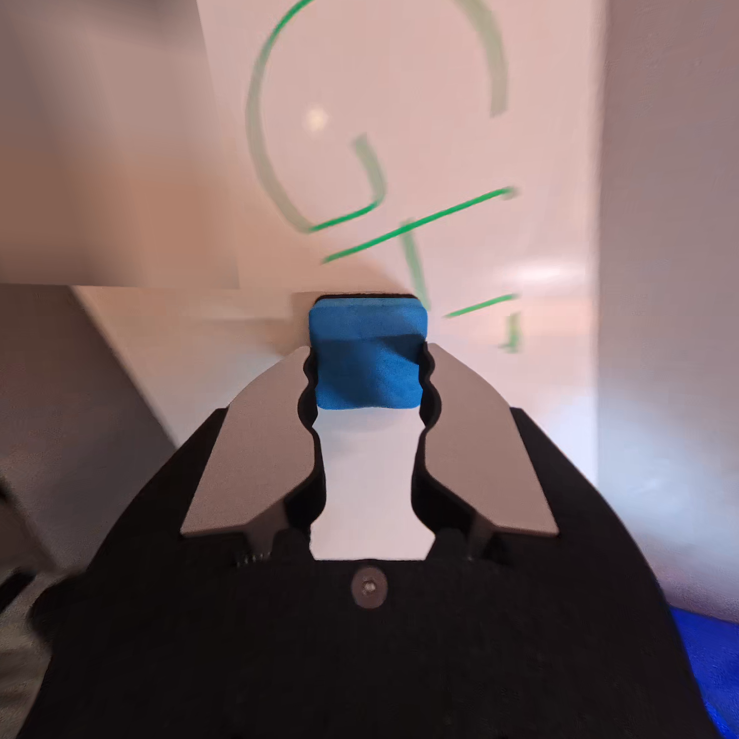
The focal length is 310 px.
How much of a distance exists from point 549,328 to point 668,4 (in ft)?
0.383

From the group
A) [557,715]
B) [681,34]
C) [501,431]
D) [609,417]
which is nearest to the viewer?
[557,715]

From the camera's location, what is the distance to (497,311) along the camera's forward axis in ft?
0.495

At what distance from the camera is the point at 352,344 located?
13.4 centimetres

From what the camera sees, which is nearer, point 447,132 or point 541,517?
point 541,517

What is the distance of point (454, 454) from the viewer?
0.254 feet

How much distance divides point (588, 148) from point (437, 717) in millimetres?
176

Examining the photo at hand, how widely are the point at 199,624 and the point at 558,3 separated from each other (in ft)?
0.645

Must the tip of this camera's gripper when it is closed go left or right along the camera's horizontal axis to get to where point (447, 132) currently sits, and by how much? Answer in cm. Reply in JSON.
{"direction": "right", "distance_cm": 3.1}

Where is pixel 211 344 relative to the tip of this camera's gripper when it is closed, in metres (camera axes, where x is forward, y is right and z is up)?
(0.012, -0.080, 0.004)

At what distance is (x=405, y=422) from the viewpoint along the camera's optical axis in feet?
0.578

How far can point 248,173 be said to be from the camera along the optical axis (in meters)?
0.127

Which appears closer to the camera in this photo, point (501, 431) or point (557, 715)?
point (557, 715)

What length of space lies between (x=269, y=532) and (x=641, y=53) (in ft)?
0.647

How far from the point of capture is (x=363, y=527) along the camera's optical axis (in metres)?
0.209

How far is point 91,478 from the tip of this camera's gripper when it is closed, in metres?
0.192

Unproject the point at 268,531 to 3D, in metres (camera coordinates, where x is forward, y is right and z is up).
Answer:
(0.064, -0.021, -0.034)

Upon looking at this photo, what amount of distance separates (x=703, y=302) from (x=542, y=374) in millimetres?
80

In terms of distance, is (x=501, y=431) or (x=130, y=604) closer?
(x=130, y=604)

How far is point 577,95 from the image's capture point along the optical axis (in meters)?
0.117

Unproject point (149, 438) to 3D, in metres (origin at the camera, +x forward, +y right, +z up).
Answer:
(0.179, -0.127, -0.040)

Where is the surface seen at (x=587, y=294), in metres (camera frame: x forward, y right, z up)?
(0.148, 0.104, 0.036)

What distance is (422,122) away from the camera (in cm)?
12.0

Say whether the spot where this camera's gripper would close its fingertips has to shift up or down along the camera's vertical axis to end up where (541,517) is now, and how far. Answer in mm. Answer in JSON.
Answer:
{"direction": "down", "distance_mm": 38}

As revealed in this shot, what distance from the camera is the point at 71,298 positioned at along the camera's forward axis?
5.78 inches

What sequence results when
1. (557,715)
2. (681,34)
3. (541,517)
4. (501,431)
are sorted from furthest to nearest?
(681,34) → (501,431) → (541,517) → (557,715)

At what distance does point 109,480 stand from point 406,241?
0.223 metres
